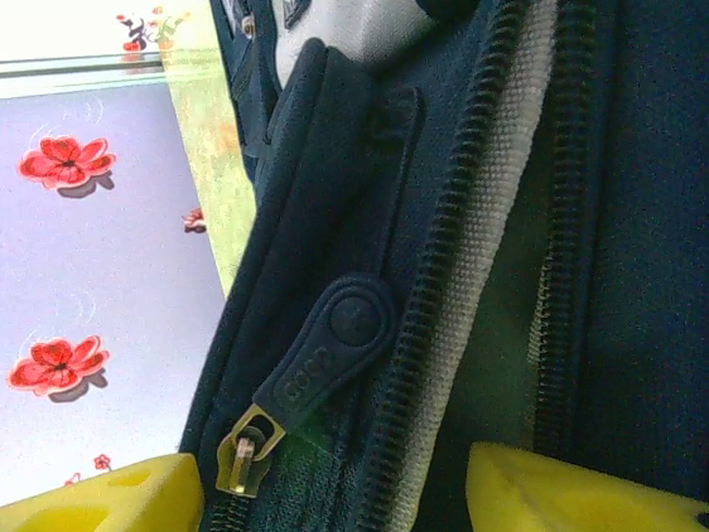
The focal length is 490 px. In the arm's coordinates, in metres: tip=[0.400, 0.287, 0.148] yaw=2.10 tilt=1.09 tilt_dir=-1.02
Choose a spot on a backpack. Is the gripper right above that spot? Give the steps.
Backpack: pixel (482, 256)
Where the gripper would land: (330, 469)
Offset right in the picture ≈ 0.012 m
Offset up in the picture ≈ 0.044 m
Picture right, in the arm's axes = (cos(yaw), sin(yaw)) = (cos(2.10), sin(2.10)) = (-0.505, 0.863)
Picture up, in the arm's axes = (-sin(yaw), cos(yaw)) = (-0.863, -0.505)
Move = offset right * picture right + offset up * picture up = 0.012 * (-0.505, 0.863) + 0.044 * (-0.863, -0.505) = (-0.044, -0.012) m
New position = tip + move = (0.400, 0.287) + (-0.044, -0.012) = (0.356, 0.275) m
Distance to move = sqrt((-0.044)^2 + (-0.012)^2) = 0.046 m
Lined up (within 0.02 m)? 0.046 >= 0.02, so no
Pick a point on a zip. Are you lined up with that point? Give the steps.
Zip: pixel (347, 332)
Where the gripper would land: (330, 469)
Offset right in the picture ≈ -0.002 m
Offset up in the picture ≈ 0.028 m
Picture right, in the arm's axes = (cos(yaw), sin(yaw)) = (cos(2.10), sin(2.10)) = (-0.505, 0.863)
Picture up, in the arm's axes = (-sin(yaw), cos(yaw)) = (-0.863, -0.505)
Move = offset right * picture right + offset up * picture up = -0.002 * (-0.505, 0.863) + 0.028 * (-0.863, -0.505) = (-0.023, -0.016) m
New position = tip + move = (0.400, 0.287) + (-0.023, -0.016) = (0.377, 0.271) m
Distance to move = sqrt((-0.023)^2 + (-0.016)^2) = 0.028 m
Lined up (within 0.02 m)? 0.028 >= 0.02, so no
